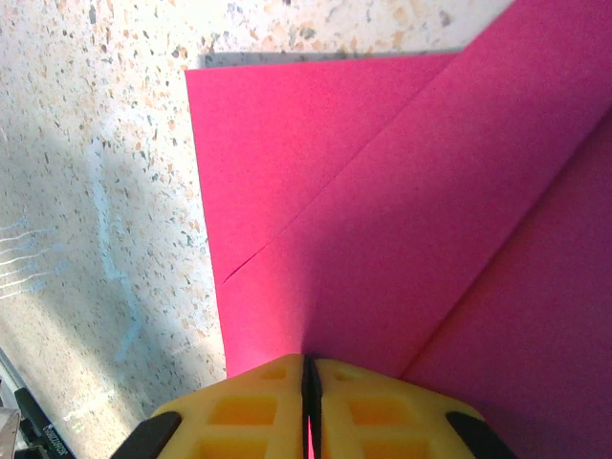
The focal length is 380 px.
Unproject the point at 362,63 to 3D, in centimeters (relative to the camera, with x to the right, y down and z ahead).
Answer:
(0.9, -2.8, 6.1)

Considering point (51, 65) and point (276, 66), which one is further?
point (51, 65)

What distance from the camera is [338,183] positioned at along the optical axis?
0.070 m

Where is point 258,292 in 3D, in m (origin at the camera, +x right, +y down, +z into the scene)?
(-0.012, 0.015, 0.095)

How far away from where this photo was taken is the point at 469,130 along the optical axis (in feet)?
0.175

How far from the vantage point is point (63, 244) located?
0.618 feet

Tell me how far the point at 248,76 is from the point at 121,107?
6.0cm

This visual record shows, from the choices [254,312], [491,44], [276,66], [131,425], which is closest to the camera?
[491,44]

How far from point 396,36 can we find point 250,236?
0.054 meters

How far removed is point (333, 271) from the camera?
7.7cm

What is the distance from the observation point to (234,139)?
0.084 meters

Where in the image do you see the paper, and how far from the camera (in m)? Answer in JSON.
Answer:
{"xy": [382, 240], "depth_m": 0.067}

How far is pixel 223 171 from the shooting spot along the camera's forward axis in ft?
0.296

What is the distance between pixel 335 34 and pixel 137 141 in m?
0.077

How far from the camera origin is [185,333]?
0.131m

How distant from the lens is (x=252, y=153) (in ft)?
0.269

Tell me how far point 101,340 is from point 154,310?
0.076 m

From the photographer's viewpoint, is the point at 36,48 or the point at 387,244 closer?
the point at 387,244
